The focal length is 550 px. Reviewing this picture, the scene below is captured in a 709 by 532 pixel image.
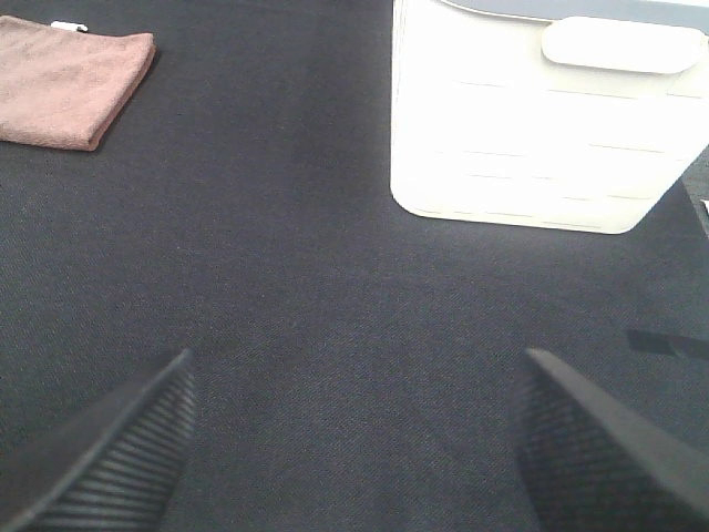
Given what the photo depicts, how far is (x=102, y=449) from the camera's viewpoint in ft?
0.257

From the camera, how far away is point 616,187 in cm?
40.6

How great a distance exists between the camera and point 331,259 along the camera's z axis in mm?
426

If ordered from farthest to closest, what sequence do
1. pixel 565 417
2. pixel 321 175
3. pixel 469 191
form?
pixel 321 175 → pixel 469 191 → pixel 565 417

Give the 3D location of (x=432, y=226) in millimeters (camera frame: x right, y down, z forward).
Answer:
(64, -17, 456)

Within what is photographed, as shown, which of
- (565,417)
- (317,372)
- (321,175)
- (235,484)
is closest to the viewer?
(565,417)

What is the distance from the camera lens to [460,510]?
0.320m

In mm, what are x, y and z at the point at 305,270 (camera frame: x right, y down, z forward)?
(-37, 18, 418)

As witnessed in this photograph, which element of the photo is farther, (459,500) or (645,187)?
(645,187)

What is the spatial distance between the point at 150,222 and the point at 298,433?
0.207 meters

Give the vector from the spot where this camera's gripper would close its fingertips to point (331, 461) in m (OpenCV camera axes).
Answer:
(-0.014, 0.097, 0.211)

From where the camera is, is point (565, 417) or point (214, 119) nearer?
point (565, 417)

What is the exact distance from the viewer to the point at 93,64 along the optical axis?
537 millimetres

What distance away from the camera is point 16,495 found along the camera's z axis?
0.066m

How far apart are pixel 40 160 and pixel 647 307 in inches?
19.58

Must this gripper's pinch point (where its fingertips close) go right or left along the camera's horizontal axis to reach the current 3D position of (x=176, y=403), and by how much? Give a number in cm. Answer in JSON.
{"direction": "left", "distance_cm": 3.4}

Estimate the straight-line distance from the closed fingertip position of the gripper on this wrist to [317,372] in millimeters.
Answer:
253

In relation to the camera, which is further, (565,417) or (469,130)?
(469,130)

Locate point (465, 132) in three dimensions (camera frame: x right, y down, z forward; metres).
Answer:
(0.074, -0.077, 0.372)

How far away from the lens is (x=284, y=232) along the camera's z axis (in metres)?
0.440

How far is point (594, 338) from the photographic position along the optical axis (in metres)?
0.397

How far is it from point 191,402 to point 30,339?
1.008 feet

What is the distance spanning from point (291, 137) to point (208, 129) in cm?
7.6

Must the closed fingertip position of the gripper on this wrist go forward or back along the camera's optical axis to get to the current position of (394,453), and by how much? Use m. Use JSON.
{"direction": "forward", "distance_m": 0.217}

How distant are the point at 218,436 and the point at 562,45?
29.9 cm

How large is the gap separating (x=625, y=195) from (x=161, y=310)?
13.58 inches

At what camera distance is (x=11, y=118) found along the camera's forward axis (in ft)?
1.575
